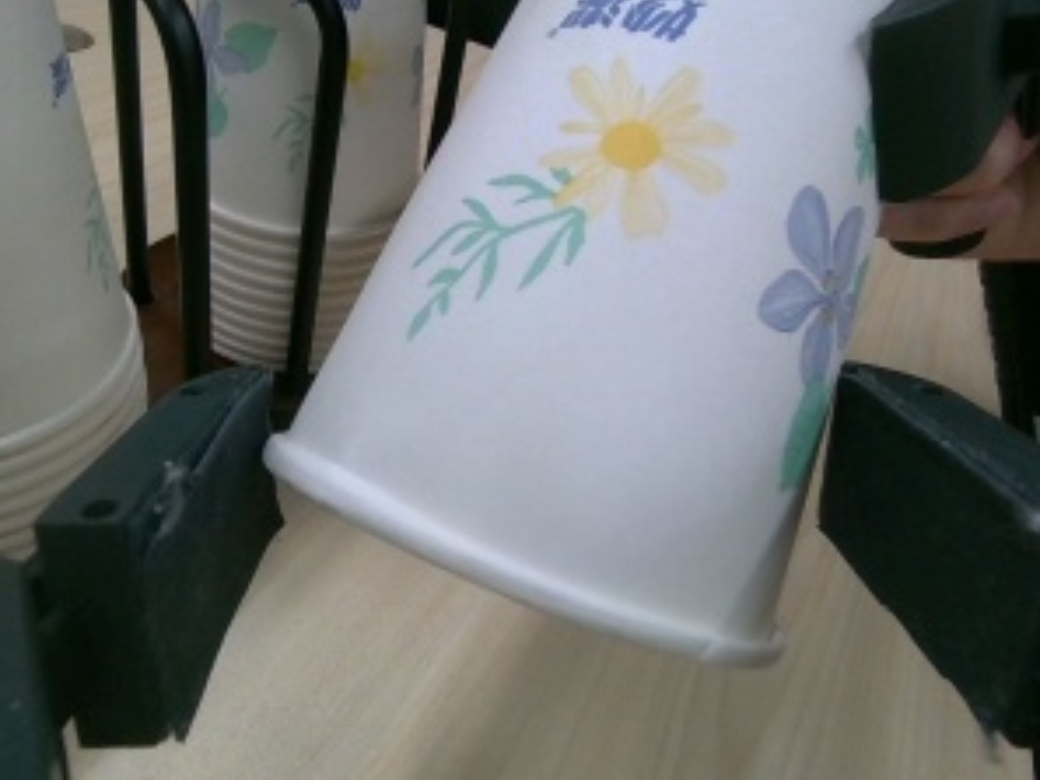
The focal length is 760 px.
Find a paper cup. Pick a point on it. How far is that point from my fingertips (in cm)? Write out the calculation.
Where the fingertips would meet: at (538, 411), depth ~ 11.4 cm
Paper cup: at (558, 424), depth ~ 7.3 cm
Forward = object depth - fingertip depth = 7.3 - 11.4 = -4.1 cm
Right of the fingertips ~ -0.2 cm
Down from the fingertips ~ -0.1 cm
Straight-line distance = sqrt(forward**2 + right**2 + down**2) = sqrt((-4.1)**2 + (-0.2)**2 + (-0.1)**2) = 4.1 cm
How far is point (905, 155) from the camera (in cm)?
8.8
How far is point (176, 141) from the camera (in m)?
0.146
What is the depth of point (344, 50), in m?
0.166
